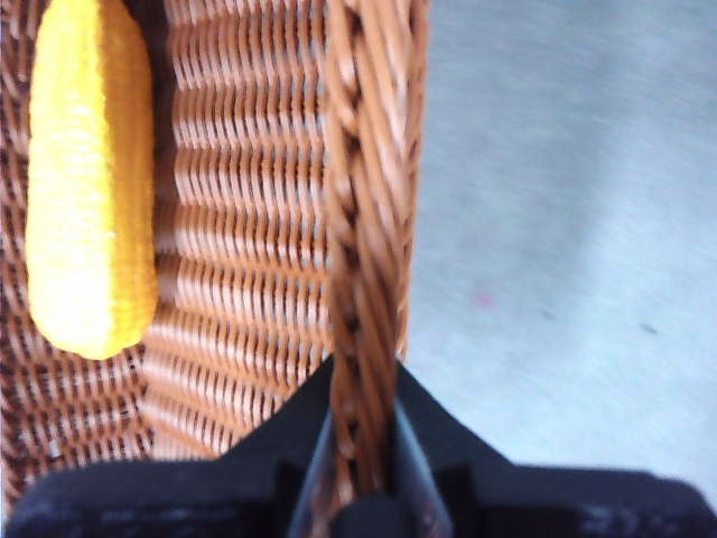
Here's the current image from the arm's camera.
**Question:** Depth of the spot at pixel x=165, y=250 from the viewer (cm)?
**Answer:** 21.4 cm

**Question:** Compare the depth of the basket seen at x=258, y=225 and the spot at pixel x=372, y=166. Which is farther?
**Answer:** the basket seen at x=258, y=225

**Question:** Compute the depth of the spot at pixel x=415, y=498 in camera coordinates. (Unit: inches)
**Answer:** 2.9 in

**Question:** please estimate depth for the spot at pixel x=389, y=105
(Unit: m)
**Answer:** 0.090 m

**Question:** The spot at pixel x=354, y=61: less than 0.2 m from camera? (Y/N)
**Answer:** Y

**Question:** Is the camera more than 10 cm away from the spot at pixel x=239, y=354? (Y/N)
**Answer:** Y

